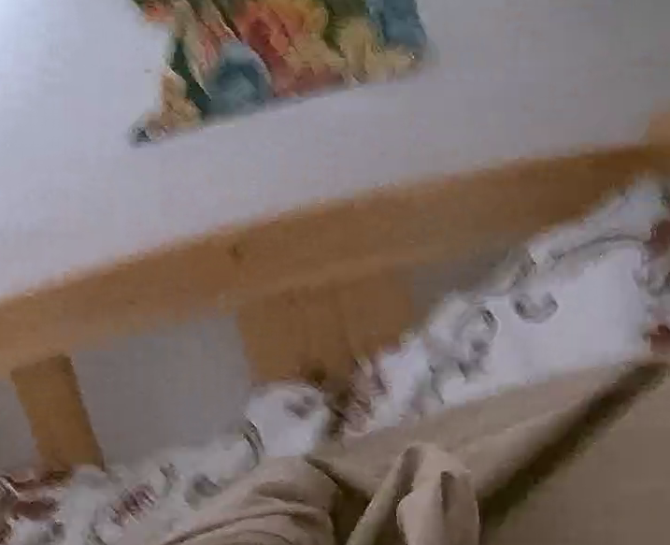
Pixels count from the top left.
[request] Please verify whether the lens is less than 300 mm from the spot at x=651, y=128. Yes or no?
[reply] No.
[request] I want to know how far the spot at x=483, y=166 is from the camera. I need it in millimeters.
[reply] About 476 mm.
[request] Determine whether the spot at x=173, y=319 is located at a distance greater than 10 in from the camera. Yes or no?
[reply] Yes.
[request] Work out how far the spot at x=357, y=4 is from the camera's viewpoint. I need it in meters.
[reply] About 0.528 m.
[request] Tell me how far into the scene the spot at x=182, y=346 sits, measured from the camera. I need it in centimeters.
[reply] About 50.4 cm.
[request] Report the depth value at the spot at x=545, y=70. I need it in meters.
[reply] About 0.518 m.
